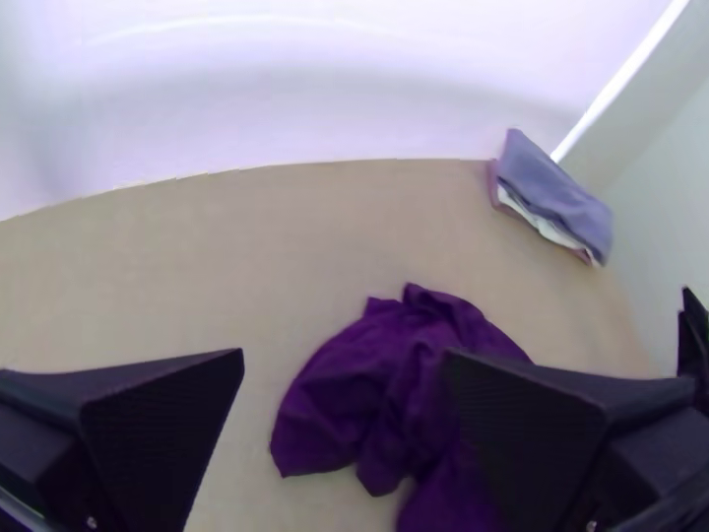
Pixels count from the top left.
Out of the shirt located at column 365, row 393 and the surface at column 583, row 35, which one is the farther away? surface at column 583, row 35
The surface at column 441, row 192 is how far from the camera? I need it in centimeters. Digits only. 57.4
In this picture, how far from the camera is the surface at column 200, row 96? I need it in centimeters. Digits only. 40.8
Checking: how far is the surface at column 226, row 29 from my camera right now? I need it in centimeters. Digits only. 33.4
I'd like the distance from the camera to the surface at column 142, row 358. I need it in centimeters. Digits only. 30.6
Estimate the distance from the camera to the surface at column 416, row 216. I need it in centimeters. Digits only. 52.5
Is the surface at column 489, row 167 out past 200 centimetres from the camera? No
